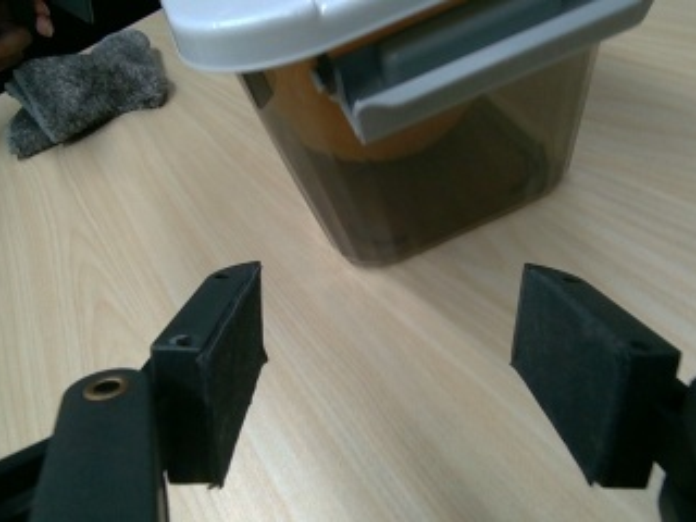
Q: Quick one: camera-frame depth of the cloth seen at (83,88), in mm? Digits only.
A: 401
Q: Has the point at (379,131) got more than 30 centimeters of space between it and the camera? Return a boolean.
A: False
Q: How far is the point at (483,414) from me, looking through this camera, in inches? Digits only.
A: 6.9
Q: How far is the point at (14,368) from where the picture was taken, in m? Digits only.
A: 0.255
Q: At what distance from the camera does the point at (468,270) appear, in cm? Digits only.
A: 21.8
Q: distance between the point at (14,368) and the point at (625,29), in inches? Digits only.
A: 12.4
